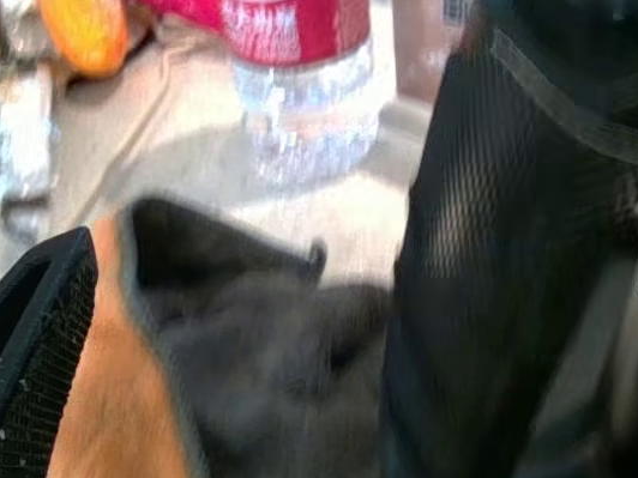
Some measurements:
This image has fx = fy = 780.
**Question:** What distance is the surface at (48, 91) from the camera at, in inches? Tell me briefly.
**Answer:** Around 16.2 inches.

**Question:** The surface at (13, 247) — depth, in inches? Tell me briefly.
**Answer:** Around 14.0 inches.

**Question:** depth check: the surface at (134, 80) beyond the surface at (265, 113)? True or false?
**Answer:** True.

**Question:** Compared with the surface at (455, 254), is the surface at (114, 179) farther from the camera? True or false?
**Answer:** True.

